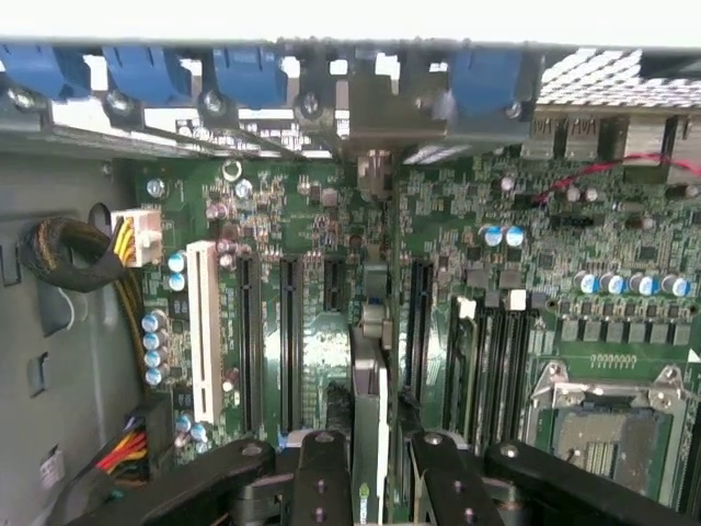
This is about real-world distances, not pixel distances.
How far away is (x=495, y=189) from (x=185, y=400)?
18.3cm

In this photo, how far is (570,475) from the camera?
87 millimetres

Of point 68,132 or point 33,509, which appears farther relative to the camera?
point 33,509

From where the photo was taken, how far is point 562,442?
0.705ft

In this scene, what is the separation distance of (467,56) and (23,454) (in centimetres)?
18.8

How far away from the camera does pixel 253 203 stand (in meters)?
0.202

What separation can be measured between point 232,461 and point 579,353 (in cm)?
17.9

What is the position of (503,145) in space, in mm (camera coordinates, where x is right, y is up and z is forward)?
(35, 28, 97)

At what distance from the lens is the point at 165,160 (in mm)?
199

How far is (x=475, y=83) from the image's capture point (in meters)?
0.076

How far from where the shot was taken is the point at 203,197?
0.202 m

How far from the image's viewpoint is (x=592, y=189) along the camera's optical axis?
186 mm

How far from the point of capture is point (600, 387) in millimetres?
208

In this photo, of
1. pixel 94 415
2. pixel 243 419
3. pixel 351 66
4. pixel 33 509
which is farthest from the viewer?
pixel 243 419

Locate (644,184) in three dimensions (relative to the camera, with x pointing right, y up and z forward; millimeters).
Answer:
(133, 38, 192)

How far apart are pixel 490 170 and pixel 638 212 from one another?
0.070 metres

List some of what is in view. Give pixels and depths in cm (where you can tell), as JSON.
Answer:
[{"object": "gpu", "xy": [370, 406]}, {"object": "motherboard", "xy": [330, 236], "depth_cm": 20.3}, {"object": "processor socket", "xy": [607, 422], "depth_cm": 21.1}]

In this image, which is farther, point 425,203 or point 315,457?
point 425,203
